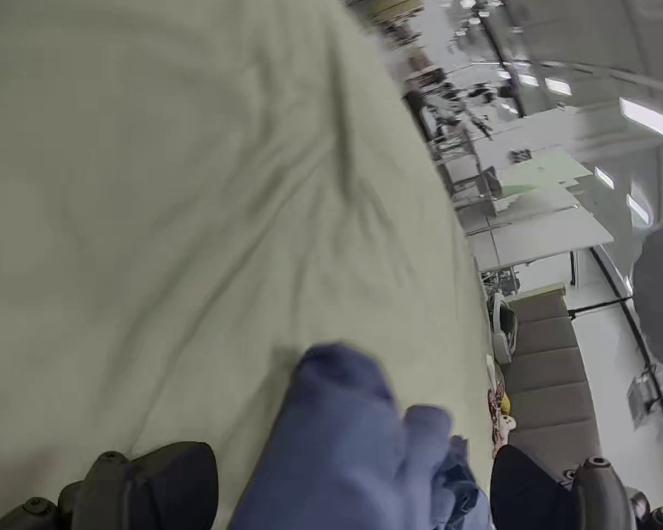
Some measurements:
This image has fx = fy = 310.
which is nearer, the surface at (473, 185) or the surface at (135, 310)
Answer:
surface at (135, 310)
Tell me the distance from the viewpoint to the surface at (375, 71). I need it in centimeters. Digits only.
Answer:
64.4
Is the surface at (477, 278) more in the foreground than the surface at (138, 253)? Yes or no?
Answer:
no
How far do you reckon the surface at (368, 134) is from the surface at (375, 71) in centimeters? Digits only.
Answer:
38.7
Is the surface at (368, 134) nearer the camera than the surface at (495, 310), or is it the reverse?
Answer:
surface at (368, 134)
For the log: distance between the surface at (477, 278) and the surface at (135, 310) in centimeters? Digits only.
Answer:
117.5
